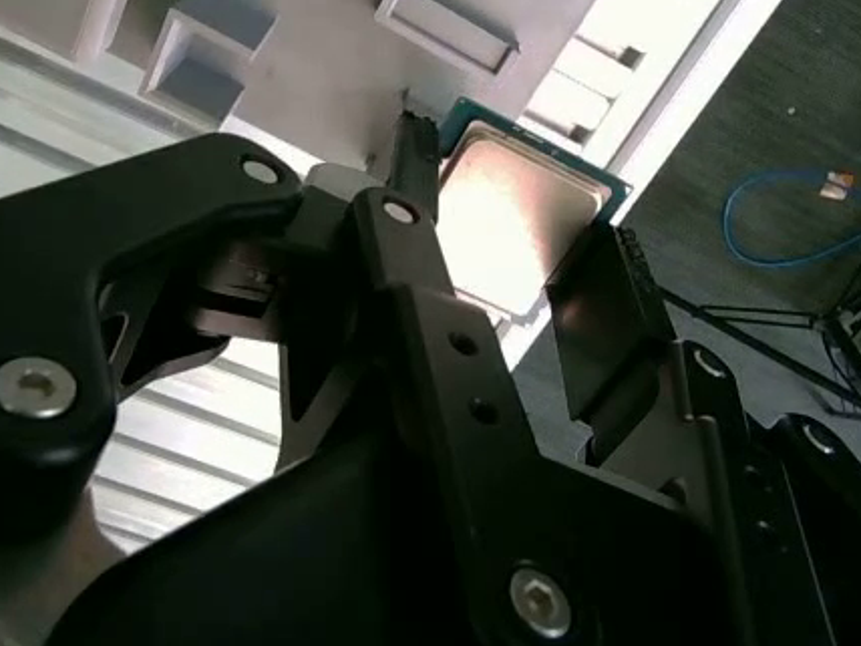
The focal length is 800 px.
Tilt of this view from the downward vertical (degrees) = 37
